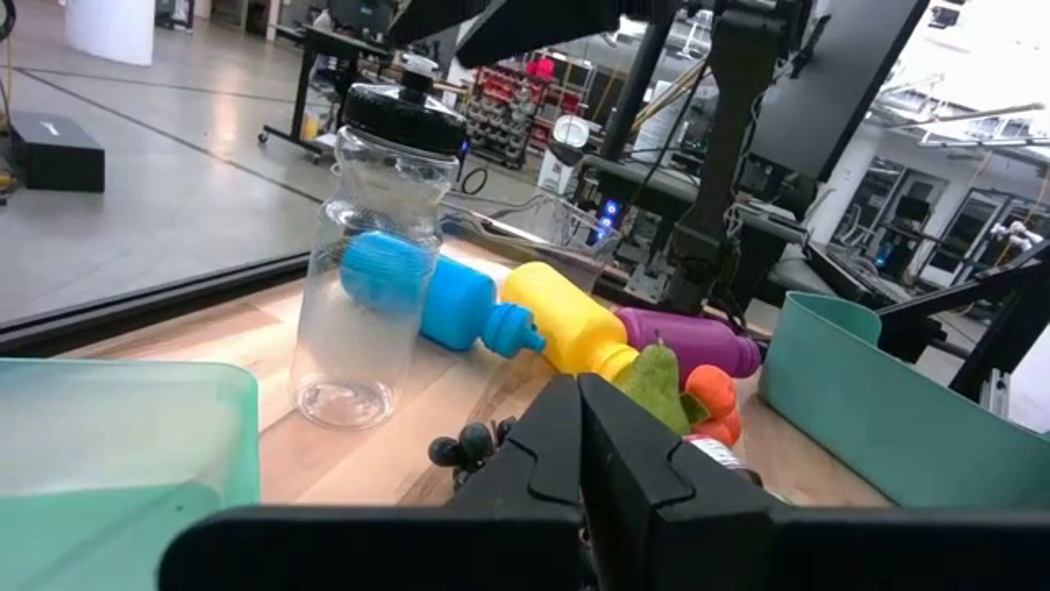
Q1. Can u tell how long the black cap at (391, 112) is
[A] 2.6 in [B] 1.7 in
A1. [A] 2.6 in

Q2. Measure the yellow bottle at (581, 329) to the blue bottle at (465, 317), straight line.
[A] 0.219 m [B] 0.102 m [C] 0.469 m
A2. [B] 0.102 m

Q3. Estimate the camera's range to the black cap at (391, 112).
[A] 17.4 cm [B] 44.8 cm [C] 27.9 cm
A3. [C] 27.9 cm

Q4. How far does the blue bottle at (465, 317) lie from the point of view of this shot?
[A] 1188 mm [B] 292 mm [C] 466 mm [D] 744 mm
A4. [C] 466 mm

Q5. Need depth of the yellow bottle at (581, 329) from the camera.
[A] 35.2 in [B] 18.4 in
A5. [B] 18.4 in

